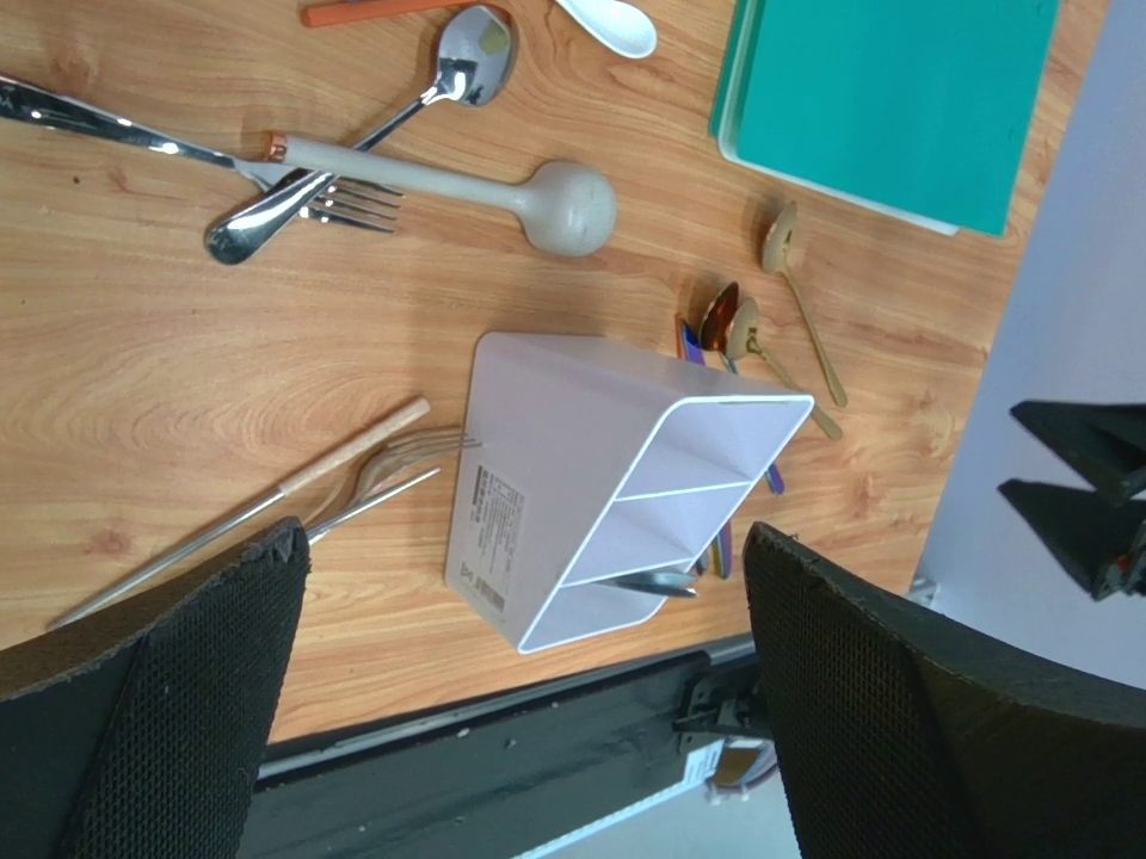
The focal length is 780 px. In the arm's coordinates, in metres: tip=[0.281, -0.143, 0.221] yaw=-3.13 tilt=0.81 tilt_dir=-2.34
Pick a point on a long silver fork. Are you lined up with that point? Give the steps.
Long silver fork: pixel (56, 104)
Spot straight below the gripper: (210, 341)
Offset right in the image ≈ -0.042 m
Offset up in the image ≈ 0.086 m
Image right, in the arm's axes = (cos(yaw), sin(yaw)) = (cos(-3.13), sin(-3.13)) = (-1.000, -0.012)
Image up, in the arm's axes = (-sin(yaw), cos(yaw)) = (0.012, -1.000)
Move = offset right × image right + offset up × image up = -0.042 × (-1.000, -0.012) + 0.086 × (0.012, -1.000) = (0.043, -0.085) m
Goal = tip + move = (0.281, -0.143) + (0.043, -0.085) = (0.324, -0.228) m
Distance to move = √(0.043² + (-0.085)²) = 0.095 m
Lined up (within 0.02 m)? 0.095 ≥ 0.02, so no
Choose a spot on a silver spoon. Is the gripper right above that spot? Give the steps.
Silver spoon: pixel (476, 60)
Spot straight below the gripper: (210, 341)
Offset right in the image ≈ 0.124 m
Offset up in the image ≈ 0.113 m
Image right, in the arm's axes = (cos(yaw), sin(yaw)) = (cos(-3.13), sin(-3.13)) = (-1.000, -0.012)
Image up, in the arm's axes = (-sin(yaw), cos(yaw)) = (0.012, -1.000)
Move = offset right × image right + offset up × image up = 0.124 × (-1.000, -0.012) + 0.113 × (0.012, -1.000) = (-0.123, -0.114) m
Goal = tip + move = (0.281, -0.143) + (-0.123, -0.114) = (0.158, -0.257) m
Distance to move = √((-0.123)² + (-0.114)²) = 0.168 m
Lined up (within 0.02 m)? 0.168 ≥ 0.02, so no
